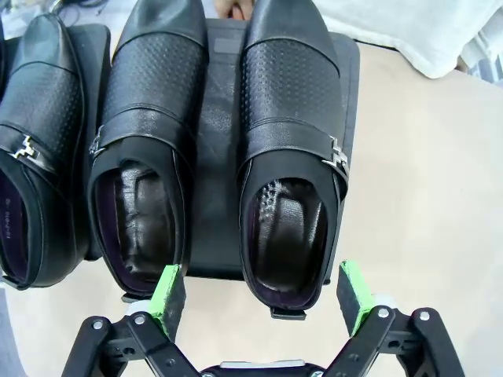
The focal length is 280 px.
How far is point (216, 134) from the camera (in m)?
0.252
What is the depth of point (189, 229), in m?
0.205
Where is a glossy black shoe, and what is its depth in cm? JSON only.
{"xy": [44, 233], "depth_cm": 18.7}
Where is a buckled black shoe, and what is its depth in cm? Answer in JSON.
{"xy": [294, 162], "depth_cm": 16.8}
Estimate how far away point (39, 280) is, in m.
0.184
